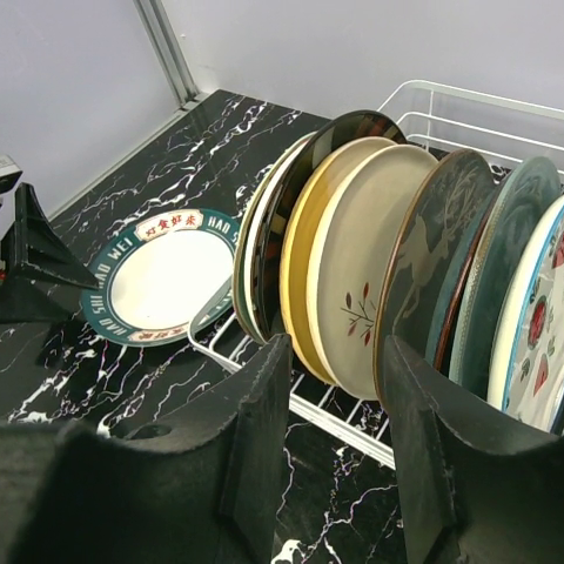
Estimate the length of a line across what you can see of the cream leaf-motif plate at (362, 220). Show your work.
Real size ~ 17.0 cm
Edge pixels: (331, 375), (389, 147)
Apparent size = sqrt((389 - 331)**2 + (375 - 147)**2) = 235 px
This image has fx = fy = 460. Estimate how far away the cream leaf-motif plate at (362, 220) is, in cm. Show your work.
Distance from the camera = focal length * real size / apparent size = 460 * 17.0 / 235 = 33.3 cm
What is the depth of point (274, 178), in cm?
32.7
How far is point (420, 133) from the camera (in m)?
0.634
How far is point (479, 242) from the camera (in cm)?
24.9
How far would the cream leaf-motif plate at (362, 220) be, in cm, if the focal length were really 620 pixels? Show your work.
Distance from the camera = focal length * real size / apparent size = 620 * 17.0 / 235 = 44.9 cm
